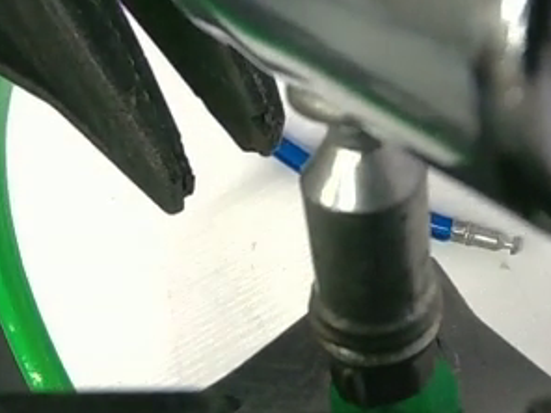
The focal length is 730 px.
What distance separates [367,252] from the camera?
66 mm

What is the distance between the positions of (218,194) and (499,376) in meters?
0.310

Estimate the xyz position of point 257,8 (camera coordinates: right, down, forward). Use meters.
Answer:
(-0.001, -0.018, 0.065)

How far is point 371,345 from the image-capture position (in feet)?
0.239

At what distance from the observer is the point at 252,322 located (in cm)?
36.5

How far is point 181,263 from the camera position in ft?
1.260

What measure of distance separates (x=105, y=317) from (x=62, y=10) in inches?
12.05

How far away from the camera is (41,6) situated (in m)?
0.104

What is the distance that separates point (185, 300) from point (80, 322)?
56 millimetres

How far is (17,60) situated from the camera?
12.6 cm

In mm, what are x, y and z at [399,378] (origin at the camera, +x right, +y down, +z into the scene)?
(13, 18, 75)

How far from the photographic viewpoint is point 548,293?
0.328 metres

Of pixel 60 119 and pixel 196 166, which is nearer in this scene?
pixel 196 166

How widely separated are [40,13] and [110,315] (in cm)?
29.7

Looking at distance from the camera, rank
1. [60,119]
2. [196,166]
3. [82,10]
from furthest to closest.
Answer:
[60,119] → [196,166] → [82,10]

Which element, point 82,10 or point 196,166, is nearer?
point 82,10

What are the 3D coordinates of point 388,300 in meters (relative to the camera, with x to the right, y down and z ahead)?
(0.011, 0.009, 0.069)

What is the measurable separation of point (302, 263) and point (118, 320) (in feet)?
0.322

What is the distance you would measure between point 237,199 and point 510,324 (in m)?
0.151

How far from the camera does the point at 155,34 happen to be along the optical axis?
0.129 meters

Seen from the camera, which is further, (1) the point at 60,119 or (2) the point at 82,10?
(1) the point at 60,119

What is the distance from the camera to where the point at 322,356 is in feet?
0.296

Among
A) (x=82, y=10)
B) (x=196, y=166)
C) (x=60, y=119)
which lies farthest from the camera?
(x=60, y=119)
